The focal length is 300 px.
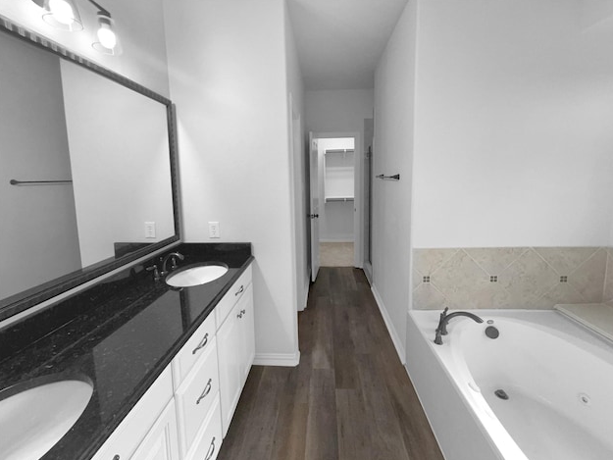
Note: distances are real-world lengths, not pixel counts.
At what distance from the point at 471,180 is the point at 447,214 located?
272 mm

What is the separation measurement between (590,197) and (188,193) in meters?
2.81

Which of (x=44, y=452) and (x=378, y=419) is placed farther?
(x=378, y=419)

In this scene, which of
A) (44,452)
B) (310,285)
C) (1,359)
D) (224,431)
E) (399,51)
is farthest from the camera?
(310,285)

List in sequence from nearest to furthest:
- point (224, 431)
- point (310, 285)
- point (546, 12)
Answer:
point (224, 431), point (546, 12), point (310, 285)

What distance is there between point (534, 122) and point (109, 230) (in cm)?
266

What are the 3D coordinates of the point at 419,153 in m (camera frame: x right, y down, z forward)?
(0.77, -0.52, 2.05)

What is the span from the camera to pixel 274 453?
1.60 m

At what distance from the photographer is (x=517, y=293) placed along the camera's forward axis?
216cm

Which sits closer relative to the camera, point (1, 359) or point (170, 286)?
point (1, 359)

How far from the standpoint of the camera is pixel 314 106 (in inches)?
170

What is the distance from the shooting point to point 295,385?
2.12 meters

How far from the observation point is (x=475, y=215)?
2.10 meters

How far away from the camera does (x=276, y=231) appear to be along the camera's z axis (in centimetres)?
220

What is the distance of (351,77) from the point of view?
12.4 feet

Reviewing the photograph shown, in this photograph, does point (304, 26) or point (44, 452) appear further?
point (304, 26)

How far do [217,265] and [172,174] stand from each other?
0.71 metres

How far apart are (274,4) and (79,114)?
4.64ft

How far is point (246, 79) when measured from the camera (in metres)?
2.06

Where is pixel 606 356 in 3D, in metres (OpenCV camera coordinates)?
(1.64, 0.69, 1.63)

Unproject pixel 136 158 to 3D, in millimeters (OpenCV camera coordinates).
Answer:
(-1008, -426, 1798)

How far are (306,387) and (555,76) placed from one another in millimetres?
2675

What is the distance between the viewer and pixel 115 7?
1577mm
